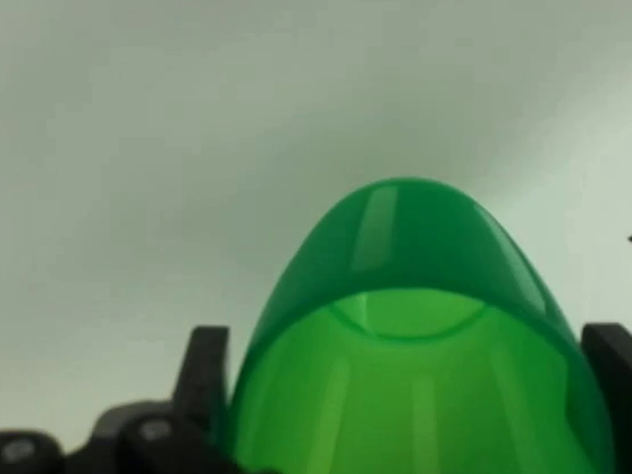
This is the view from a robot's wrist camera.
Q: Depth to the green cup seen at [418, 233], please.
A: 16.7 cm
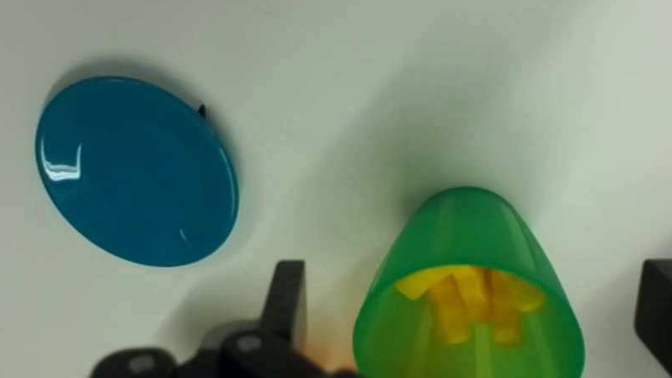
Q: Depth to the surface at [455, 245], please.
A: 20.1 cm
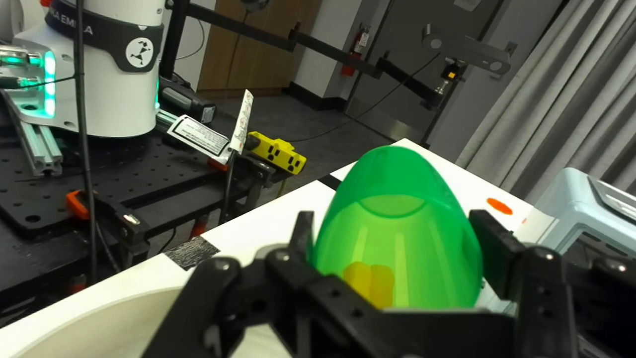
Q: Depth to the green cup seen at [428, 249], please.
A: 16.1 cm
